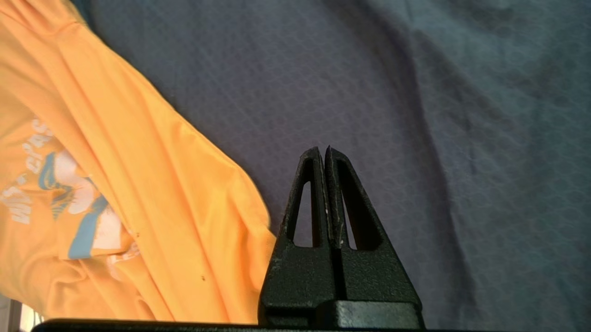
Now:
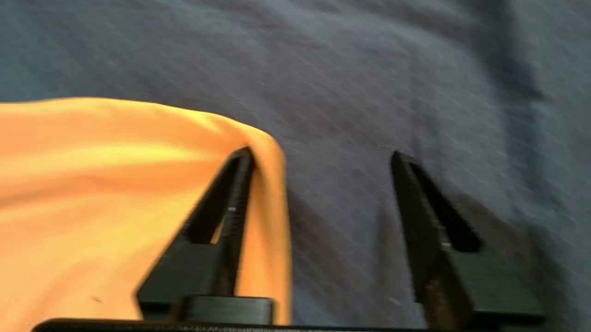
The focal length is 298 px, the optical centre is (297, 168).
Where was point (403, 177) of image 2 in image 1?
on the gripper
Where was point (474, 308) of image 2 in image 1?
on the gripper
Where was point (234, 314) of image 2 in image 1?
on the gripper
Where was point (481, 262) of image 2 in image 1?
on the gripper
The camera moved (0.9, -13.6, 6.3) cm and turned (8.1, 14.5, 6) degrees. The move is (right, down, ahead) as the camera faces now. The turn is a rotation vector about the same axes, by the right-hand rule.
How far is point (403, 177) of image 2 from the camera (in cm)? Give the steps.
Match in image 1: it moves with the camera, so can't triangulate
Depth by eye ≈ 10.7 cm
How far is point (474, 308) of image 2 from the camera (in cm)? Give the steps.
Match in image 1: it moves with the camera, so can't triangulate
Depth by eye ≈ 6.3 cm
